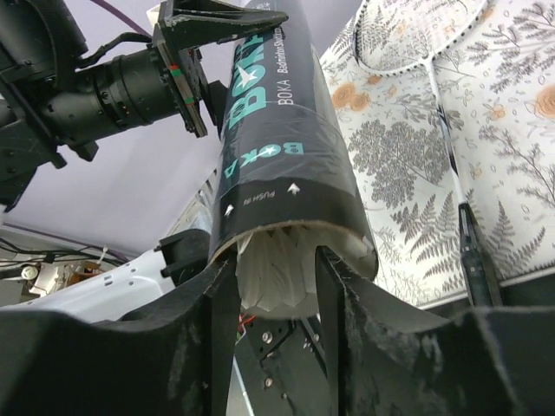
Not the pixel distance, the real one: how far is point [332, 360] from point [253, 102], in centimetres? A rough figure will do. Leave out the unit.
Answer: 12
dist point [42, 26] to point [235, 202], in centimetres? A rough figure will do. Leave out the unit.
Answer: 23
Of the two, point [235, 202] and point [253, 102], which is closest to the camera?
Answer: point [235, 202]
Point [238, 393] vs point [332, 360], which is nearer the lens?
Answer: point [332, 360]
